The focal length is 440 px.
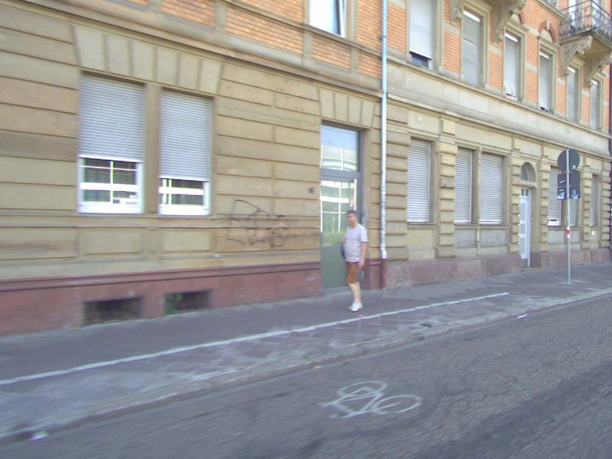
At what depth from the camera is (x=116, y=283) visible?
21.6 feet

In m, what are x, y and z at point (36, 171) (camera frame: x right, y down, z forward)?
(-3.43, -0.72, 6.04)

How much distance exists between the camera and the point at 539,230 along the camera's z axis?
45.1 feet

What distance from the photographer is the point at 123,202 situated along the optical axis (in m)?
7.15

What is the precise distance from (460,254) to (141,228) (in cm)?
786

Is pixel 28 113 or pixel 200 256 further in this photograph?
pixel 200 256

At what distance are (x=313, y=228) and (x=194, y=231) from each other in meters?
2.30

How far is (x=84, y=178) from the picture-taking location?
6953 mm

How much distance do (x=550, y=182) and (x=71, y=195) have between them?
13825 mm

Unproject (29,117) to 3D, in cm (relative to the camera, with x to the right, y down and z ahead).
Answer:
(-349, -137, 598)

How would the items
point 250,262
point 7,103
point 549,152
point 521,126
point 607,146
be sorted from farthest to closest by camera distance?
point 607,146 > point 549,152 > point 521,126 > point 250,262 > point 7,103

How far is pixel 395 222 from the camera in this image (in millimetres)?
9785

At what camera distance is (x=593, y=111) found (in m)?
16.3

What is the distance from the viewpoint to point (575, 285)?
10.3 meters

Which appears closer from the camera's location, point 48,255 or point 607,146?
point 48,255

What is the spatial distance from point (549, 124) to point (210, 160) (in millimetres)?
11696

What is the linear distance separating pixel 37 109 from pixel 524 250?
517 inches

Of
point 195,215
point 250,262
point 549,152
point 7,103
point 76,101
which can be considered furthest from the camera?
point 549,152

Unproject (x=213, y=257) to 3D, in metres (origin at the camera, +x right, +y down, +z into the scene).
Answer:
(-1.48, 0.43, 7.39)

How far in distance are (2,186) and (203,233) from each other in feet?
8.54

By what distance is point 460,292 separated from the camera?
9242mm

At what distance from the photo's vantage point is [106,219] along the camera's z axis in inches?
256
